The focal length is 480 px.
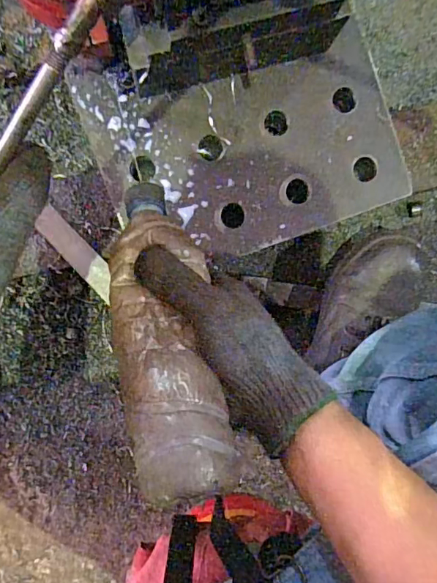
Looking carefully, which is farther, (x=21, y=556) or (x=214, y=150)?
(x=21, y=556)

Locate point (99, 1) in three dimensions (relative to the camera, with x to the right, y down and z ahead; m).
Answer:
(-0.053, -0.128, 0.217)

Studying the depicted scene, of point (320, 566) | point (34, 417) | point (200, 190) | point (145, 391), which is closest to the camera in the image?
point (145, 391)

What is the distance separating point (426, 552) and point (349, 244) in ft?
1.36

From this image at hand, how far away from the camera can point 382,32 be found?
0.61 m

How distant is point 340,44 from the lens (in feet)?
1.65

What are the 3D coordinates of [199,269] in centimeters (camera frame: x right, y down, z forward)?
(-1.4, -1.6, 34.2)

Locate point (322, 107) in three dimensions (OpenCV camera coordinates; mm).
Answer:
(108, -192, 512)

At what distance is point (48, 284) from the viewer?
57.3 centimetres

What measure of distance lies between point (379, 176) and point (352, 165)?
0.100 feet

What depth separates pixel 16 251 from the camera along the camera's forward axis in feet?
0.86

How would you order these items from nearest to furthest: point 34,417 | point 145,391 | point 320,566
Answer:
point 145,391
point 320,566
point 34,417

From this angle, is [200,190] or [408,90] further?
[408,90]

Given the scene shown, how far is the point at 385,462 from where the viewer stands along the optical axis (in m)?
0.29

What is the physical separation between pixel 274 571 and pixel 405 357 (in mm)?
204

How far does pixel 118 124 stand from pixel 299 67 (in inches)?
7.60

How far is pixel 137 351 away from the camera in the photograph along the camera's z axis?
0.30 meters

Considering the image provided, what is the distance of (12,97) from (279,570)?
1.817 feet

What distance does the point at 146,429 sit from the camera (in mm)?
280

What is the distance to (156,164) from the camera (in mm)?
496

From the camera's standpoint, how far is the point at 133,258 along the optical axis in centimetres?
32.1

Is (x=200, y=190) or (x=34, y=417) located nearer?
(x=200, y=190)

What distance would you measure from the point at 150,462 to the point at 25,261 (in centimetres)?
34.8
